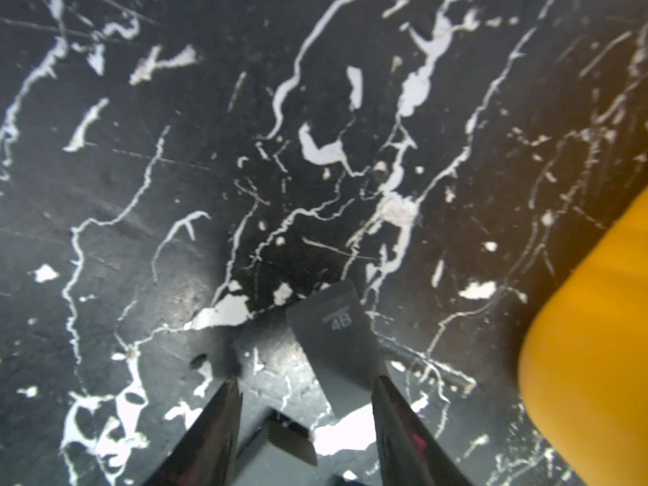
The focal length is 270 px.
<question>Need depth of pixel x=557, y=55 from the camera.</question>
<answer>I'd estimate 93 millimeters.</answer>
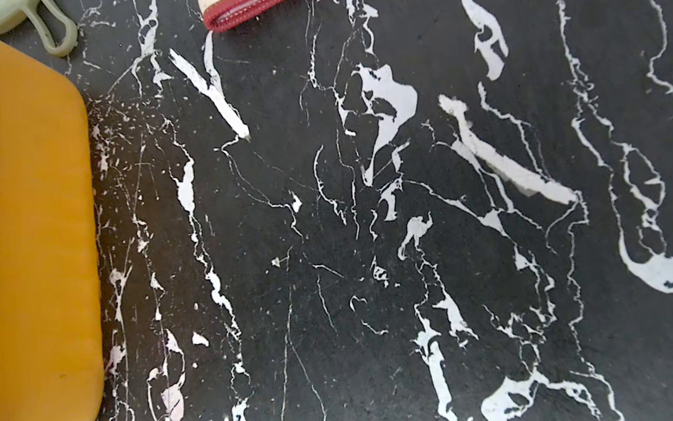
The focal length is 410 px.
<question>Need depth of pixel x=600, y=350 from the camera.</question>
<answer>I'd estimate 147 millimeters.</answer>
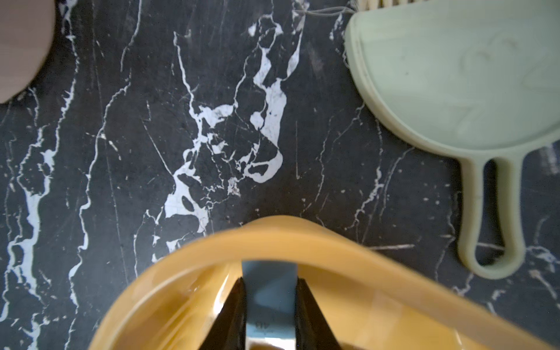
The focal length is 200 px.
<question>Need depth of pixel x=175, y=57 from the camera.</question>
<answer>I'd estimate 107 millimeters.</answer>
